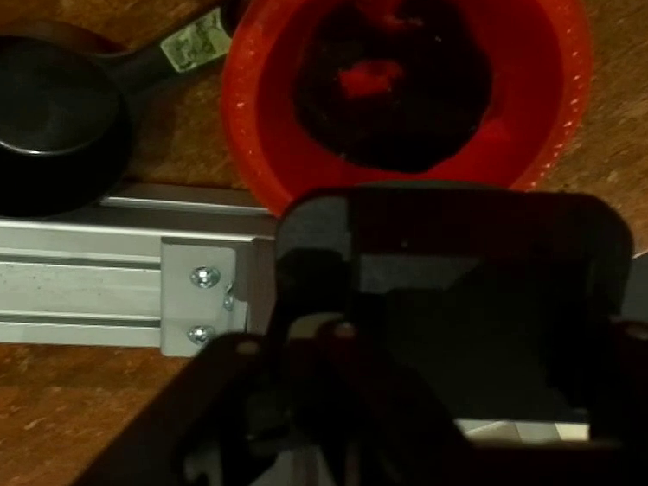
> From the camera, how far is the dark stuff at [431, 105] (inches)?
11.8 inches
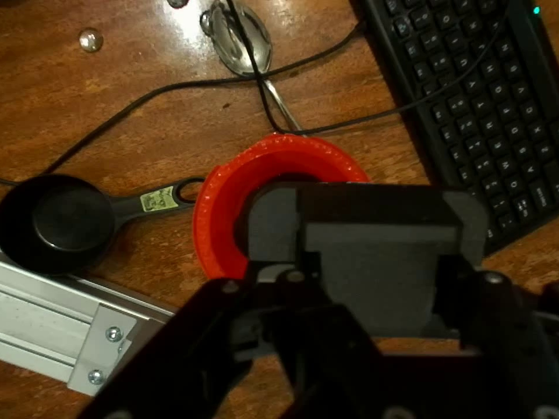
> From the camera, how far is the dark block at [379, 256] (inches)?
5.7 inches
